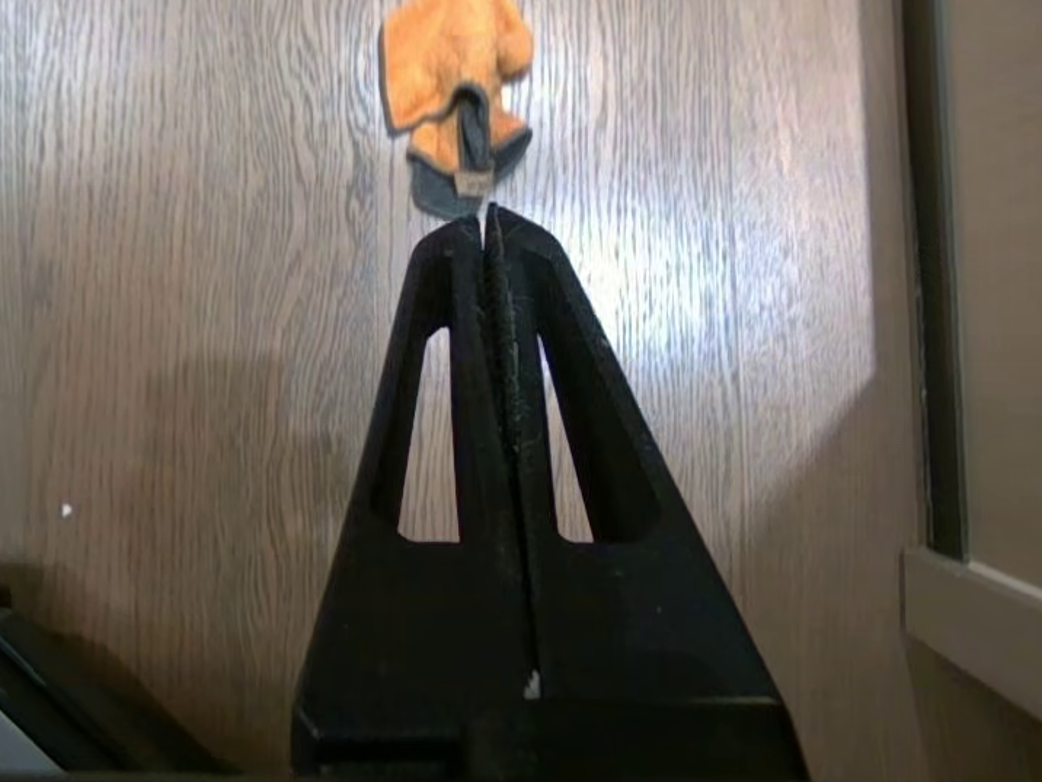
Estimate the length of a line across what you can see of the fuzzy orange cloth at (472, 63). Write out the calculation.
Real size ~ 11.6 cm
Edge pixels: (385, 113), (530, 32)
Size in the image = sqrt((530 - 385)**2 + (113 - 32)**2) = 166 px
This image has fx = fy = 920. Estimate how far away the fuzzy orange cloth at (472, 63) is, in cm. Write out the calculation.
Depth = focal length * real size / size in the image = 920 * 11.6 / 166 = 64.3 cm
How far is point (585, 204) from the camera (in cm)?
65.7
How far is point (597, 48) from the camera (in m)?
0.664
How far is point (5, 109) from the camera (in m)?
0.669
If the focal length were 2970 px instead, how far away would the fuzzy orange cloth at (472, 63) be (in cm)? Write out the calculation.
Depth = focal length * real size / size in the image = 2970 * 11.6 / 166 = 207.5 cm
